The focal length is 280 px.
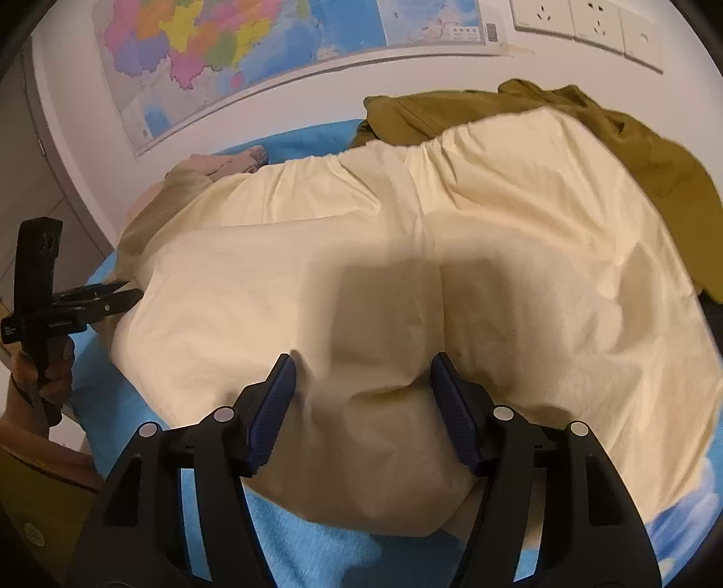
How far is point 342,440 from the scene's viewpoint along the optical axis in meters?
0.094

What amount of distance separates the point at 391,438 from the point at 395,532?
0.041 meters

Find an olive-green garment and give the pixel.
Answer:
(633,149)

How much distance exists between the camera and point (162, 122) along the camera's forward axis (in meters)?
0.480

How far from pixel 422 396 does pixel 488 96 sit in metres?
0.277

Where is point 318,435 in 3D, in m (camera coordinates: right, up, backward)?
(-0.016, -0.055, -0.097)

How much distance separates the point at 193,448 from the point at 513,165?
0.186 m

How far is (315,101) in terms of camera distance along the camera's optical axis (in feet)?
1.277

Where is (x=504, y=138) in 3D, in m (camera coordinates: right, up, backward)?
(0.083, 0.090, -0.131)

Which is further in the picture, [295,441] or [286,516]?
[286,516]

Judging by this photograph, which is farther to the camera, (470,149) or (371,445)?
(470,149)

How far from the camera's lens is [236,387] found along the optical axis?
0.112m

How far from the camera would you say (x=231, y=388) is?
112mm

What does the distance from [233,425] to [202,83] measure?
0.631 metres

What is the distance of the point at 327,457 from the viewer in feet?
0.306

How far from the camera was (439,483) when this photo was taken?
8.2 cm

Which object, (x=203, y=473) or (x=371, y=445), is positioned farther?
(x=371, y=445)

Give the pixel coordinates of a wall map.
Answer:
[217,59]

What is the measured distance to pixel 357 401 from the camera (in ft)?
0.333
